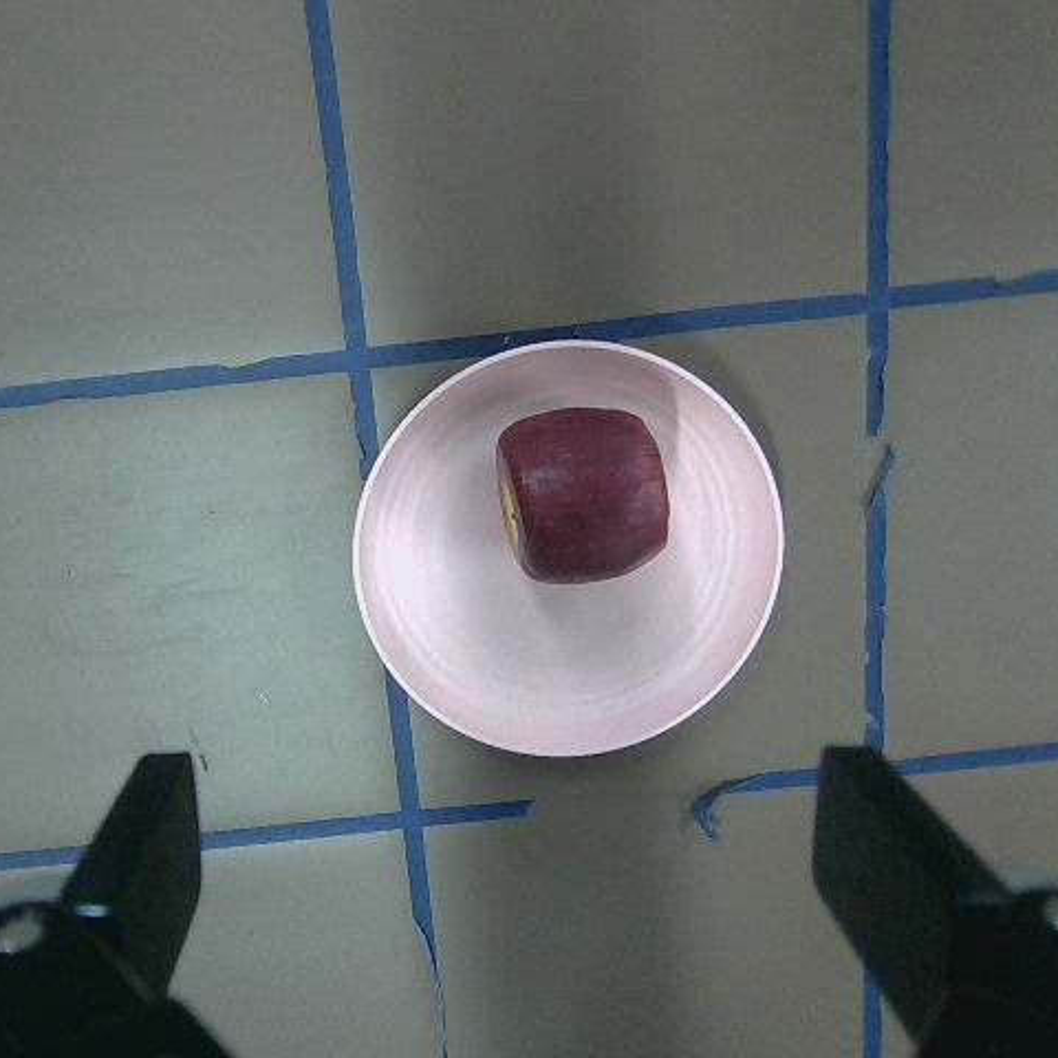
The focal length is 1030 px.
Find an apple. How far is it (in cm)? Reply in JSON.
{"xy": [585, 508], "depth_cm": 41.5}
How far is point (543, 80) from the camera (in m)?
0.45
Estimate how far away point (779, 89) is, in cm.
45.3
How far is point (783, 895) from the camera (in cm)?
55.2
